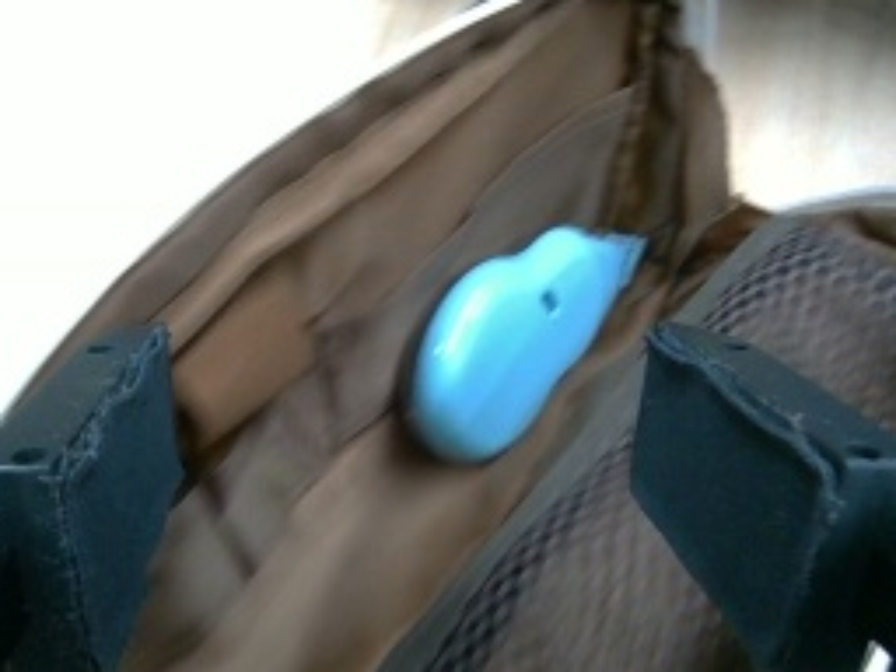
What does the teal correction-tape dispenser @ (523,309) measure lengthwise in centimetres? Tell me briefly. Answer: close to 6.9 centimeters
